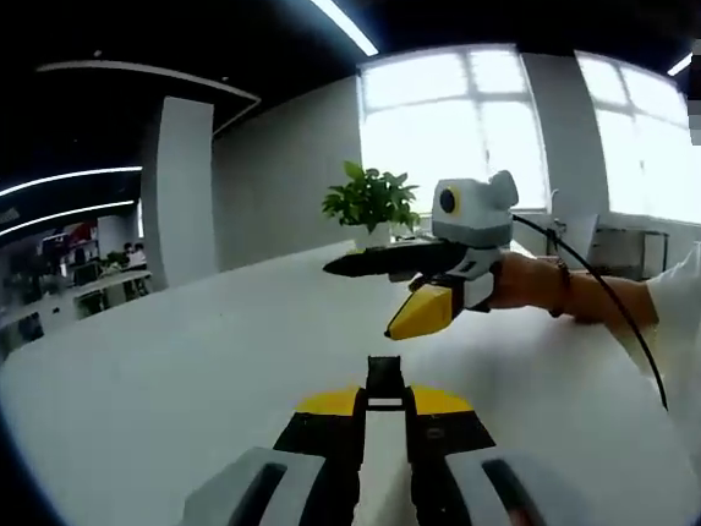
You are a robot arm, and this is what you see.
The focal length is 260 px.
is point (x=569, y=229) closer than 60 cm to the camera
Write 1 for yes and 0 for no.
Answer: 0
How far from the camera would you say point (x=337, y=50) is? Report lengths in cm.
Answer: 191 cm.
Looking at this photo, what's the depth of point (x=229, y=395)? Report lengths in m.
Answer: Close to 0.19 m.
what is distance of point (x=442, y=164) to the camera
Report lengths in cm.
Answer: Close to 200 cm.
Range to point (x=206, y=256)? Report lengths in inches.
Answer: About 86 in from the camera.
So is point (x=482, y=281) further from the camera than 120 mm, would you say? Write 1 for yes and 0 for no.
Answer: 1
